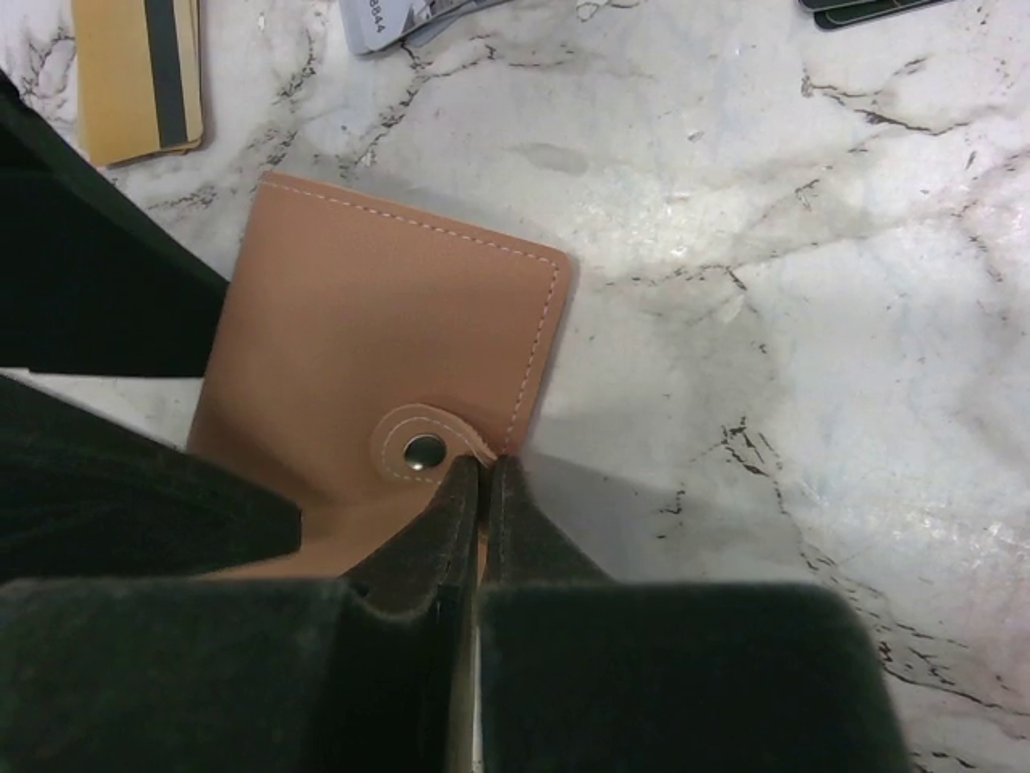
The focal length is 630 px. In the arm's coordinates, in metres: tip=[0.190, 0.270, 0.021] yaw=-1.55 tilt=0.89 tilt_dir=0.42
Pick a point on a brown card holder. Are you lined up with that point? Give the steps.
Brown card holder: at (383, 326)
Going straight down, the gripper lands at: (513, 465)
Gap right in the picture ~ -0.021 m
Gap up in the picture ~ 0.034 m
Picture right, in the arm's axes = (cos(yaw), sin(yaw)) = (cos(-1.55), sin(-1.55)) = (0.021, -1.000)
Picture up, in the arm's axes = (-sin(yaw), cos(yaw)) = (1.000, 0.021)
Move = gap right * picture right + gap up * picture up = -0.021 * (0.021, -1.000) + 0.034 * (1.000, 0.021) = (0.034, 0.022) m
Target = tip + move = (0.190, 0.270) + (0.034, 0.022) = (0.224, 0.292) m
Distance to move = sqrt(0.034**2 + 0.022**2) = 0.040 m
Lined up (within 0.02 m)? 0.040 >= 0.02, so no
